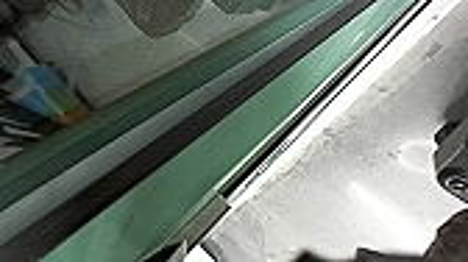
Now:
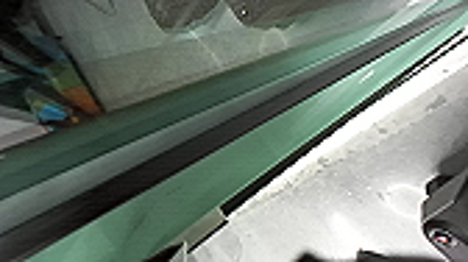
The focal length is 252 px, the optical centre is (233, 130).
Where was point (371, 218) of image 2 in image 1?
[386, 179]
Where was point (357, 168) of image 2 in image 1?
[364, 132]
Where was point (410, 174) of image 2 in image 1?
[418, 128]
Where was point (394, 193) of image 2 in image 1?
[404, 150]
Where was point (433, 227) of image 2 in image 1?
[447, 175]
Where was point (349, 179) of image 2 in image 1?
[358, 145]
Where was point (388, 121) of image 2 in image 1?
[386, 78]
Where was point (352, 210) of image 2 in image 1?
[365, 174]
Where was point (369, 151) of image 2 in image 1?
[372, 113]
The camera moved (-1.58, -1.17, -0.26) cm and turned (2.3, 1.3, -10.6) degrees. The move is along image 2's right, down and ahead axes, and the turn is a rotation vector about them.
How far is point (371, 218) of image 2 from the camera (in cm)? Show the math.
Match in image 1: (386, 179)
Lens distortion: small
Without the rotation = (386, 179) rotated by (-2.3, -1.3, 10.6) degrees = (367, 216)
Parallax in x = 367 - 371 = -4 px, too small to triangulate
Depth by eye ≈ 99.8 cm
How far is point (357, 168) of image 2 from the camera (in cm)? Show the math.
Match in image 1: (364, 132)
Lens distortion: small
Without the rotation = (364, 132) rotated by (-2.3, -1.3, 10.6) degrees = (354, 165)
Parallax in x = 354 - 357 = -3 px, too small to triangulate
Depth by eye ≈ 100.5 cm
